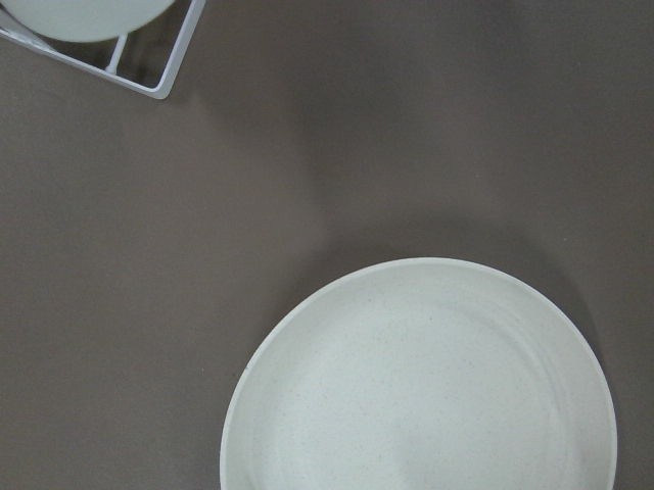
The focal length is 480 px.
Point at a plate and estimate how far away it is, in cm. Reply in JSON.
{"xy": [423, 373], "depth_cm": 25.5}
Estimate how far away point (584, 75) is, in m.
0.264
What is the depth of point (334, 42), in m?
0.253
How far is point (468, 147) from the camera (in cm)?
26.0
